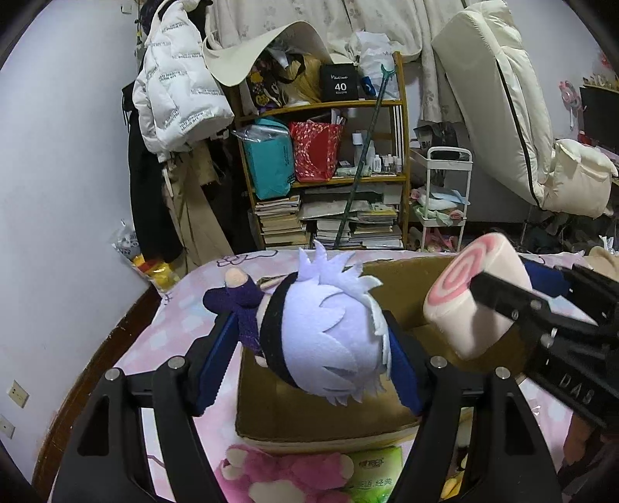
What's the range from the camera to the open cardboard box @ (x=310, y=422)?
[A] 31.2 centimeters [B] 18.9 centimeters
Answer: [B]
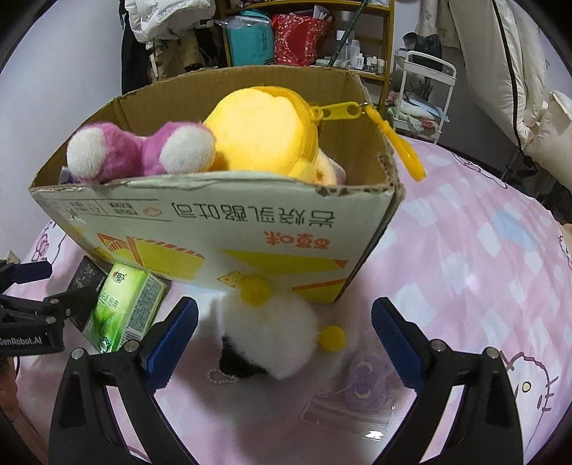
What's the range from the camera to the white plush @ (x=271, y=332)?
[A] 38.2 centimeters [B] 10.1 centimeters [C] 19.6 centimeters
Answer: [B]
